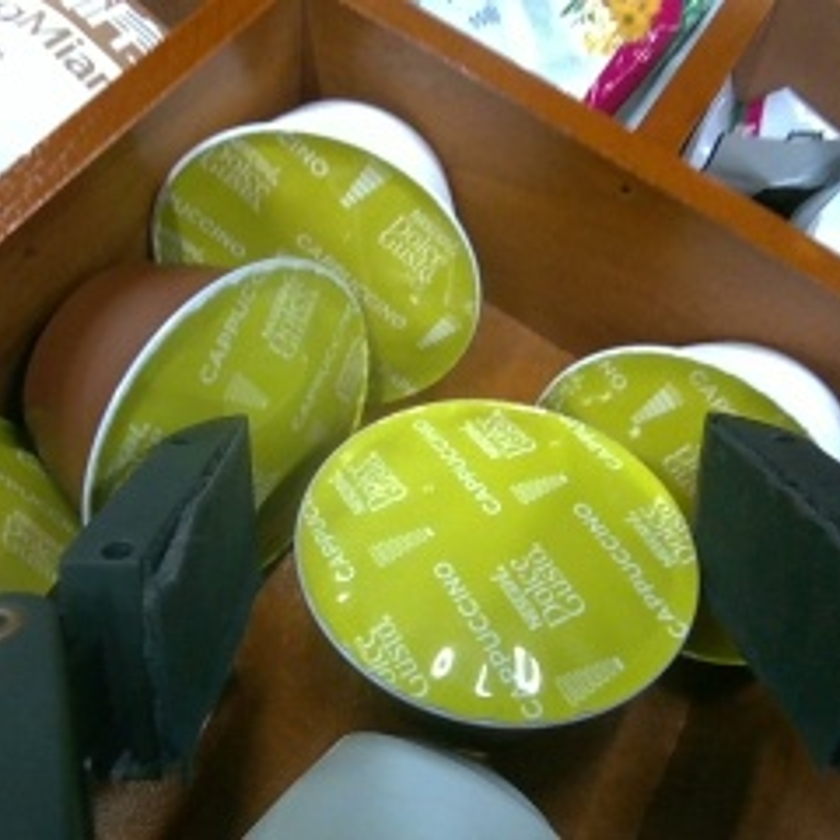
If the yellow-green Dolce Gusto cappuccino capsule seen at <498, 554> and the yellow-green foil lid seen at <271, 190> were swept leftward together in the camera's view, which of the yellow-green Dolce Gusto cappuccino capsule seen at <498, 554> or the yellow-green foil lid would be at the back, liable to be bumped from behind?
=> The yellow-green Dolce Gusto cappuccino capsule
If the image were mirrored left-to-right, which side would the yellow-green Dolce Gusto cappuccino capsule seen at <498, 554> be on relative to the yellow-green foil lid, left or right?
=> Left
